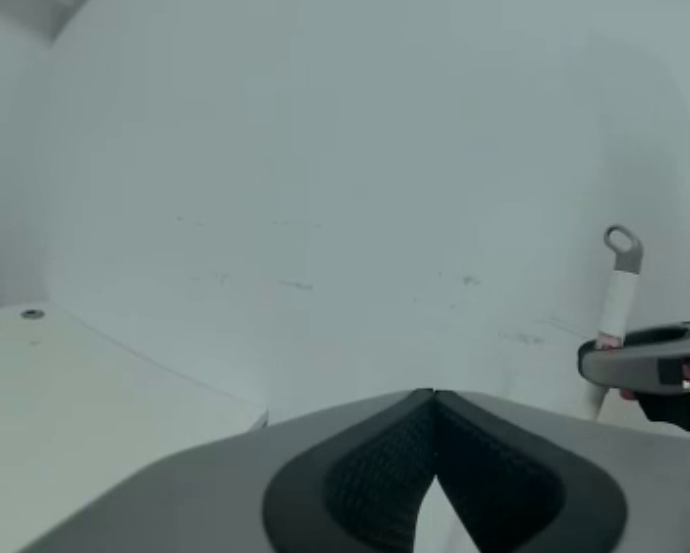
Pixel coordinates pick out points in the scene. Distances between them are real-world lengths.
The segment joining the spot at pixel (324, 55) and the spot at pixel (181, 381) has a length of 27.3 inches.
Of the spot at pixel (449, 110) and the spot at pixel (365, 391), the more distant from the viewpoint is the spot at pixel (365, 391).
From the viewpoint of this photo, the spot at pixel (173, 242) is 23.6 inches away.
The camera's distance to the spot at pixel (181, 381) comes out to 24.1 inches.
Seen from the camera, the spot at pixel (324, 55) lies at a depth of 18.6 inches.
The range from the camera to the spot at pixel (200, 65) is 21.7 inches.
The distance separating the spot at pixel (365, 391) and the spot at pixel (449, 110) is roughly 19.8 inches.
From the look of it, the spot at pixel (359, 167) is 18.7 inches from the camera.
